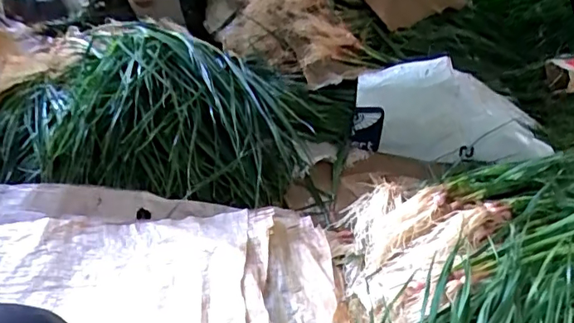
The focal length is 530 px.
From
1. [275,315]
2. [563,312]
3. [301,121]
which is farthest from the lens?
[301,121]

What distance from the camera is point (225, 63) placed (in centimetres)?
132.0

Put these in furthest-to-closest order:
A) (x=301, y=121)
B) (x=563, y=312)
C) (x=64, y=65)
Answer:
(x=301, y=121), (x=64, y=65), (x=563, y=312)

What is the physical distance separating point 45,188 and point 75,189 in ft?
0.169

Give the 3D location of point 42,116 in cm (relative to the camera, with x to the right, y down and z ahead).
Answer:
(-46.6, -8.6, 100.8)

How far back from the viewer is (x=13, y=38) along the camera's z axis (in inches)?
56.82

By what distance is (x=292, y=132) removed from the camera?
52.07 inches

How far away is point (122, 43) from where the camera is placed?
104.9 centimetres

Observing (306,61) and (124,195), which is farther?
(306,61)

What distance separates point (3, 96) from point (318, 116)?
704 millimetres

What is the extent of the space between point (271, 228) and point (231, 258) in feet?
0.381

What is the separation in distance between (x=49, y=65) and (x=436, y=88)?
2.903 ft

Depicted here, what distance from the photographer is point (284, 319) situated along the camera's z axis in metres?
0.740

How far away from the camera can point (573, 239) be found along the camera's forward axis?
0.627 metres

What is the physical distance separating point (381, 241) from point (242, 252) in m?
0.216

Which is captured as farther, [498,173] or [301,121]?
[301,121]

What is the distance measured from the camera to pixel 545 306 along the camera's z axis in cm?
53.8

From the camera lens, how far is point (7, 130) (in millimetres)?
987

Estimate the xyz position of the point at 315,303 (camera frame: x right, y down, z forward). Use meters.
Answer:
(0.042, 0.209, 0.775)

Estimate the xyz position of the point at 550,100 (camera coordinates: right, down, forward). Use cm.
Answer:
(70.9, -16.4, 142.4)

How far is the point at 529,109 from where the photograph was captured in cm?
143.8

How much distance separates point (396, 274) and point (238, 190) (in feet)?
1.404
